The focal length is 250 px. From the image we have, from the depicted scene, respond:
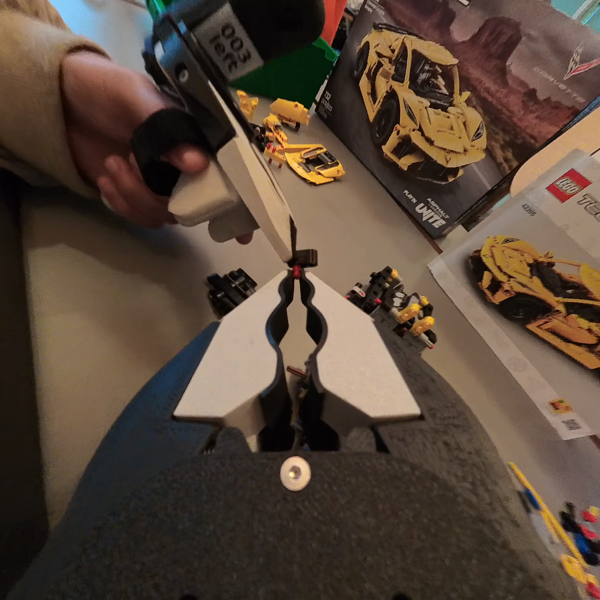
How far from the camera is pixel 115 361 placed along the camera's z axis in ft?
0.52

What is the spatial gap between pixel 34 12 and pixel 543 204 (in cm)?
45.4

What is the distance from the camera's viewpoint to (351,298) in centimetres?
27.1

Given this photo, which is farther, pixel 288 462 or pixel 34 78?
pixel 34 78

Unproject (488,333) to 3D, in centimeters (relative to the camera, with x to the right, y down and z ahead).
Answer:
(25.6, 4.5, 34.1)

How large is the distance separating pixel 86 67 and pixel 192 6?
2.92 inches

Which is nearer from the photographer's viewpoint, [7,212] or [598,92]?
[7,212]

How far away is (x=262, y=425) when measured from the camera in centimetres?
7.5

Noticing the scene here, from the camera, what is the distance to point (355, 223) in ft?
1.23

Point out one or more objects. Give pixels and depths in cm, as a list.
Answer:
- yellow body panel (311, 162): 41.5 cm
- black connector (307, 256): 13.7 cm
- printed box (454, 97): 37.4 cm
- instruction booklet (535, 308): 30.2 cm
- red pin (296, 271): 13.6 cm
- counter (97, 324): 16.6 cm

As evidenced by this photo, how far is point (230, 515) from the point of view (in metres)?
0.04

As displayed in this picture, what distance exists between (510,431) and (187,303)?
35.4 centimetres

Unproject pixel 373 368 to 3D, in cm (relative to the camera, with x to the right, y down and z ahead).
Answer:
(2.2, 2.1, 7.6)

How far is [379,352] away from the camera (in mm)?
82

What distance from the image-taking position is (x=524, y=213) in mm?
295

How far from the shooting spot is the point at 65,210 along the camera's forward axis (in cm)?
19.9

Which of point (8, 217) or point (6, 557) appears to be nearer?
point (6, 557)

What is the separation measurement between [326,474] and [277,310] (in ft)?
0.20
